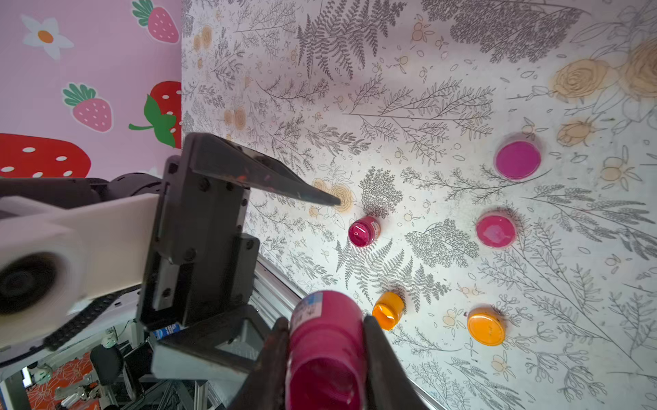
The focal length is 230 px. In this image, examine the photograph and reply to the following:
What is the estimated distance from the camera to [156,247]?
13.3 centimetres

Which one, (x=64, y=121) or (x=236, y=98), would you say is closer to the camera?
(x=236, y=98)

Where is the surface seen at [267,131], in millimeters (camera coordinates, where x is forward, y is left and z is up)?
(409, 102, 116)

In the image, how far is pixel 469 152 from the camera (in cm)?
23.5

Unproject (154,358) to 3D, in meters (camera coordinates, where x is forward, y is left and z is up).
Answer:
(0.129, 0.095, -0.082)

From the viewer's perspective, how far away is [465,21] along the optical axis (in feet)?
0.73

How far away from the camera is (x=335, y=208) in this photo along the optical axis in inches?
13.62

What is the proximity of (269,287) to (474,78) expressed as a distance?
459mm

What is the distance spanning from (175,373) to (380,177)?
25.7cm

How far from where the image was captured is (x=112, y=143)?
21.85 inches

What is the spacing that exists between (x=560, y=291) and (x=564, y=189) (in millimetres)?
87

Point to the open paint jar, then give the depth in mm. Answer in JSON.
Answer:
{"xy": [325, 329], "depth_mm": 81}

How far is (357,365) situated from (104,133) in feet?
2.38

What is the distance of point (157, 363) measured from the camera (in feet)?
0.42

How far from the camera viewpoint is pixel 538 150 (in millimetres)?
198

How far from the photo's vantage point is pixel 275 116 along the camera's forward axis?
0.39m

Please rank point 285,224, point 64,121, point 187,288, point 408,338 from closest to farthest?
point 187,288, point 408,338, point 285,224, point 64,121

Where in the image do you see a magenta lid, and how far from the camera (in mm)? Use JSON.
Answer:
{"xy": [495, 231], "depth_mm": 224}

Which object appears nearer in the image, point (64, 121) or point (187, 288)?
point (187, 288)
